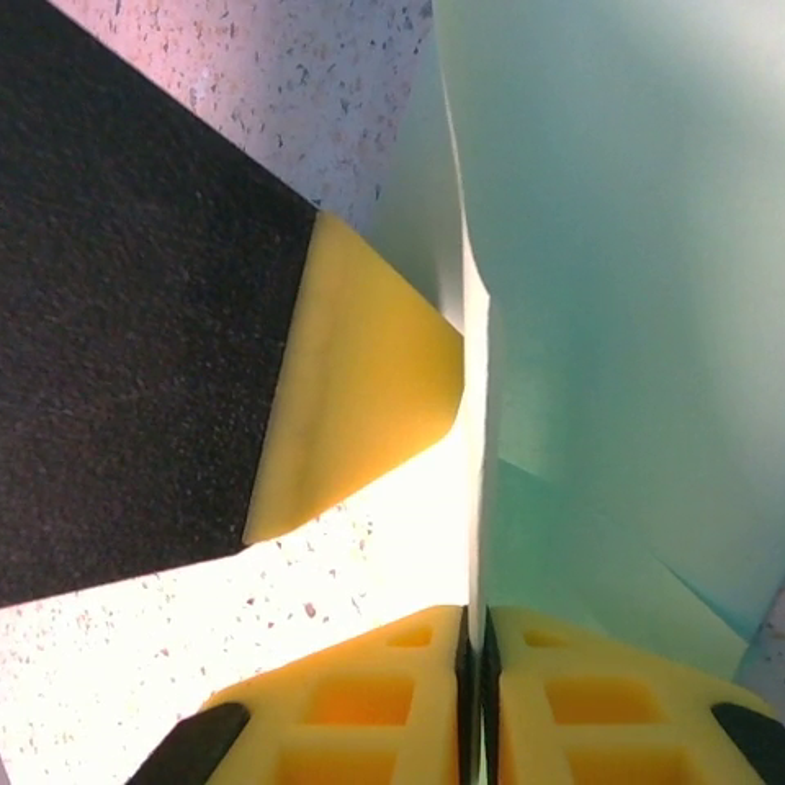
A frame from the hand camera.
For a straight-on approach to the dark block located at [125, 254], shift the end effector 1.3 inches to the left and 2.3 inches up.
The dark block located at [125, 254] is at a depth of 2.3 inches.
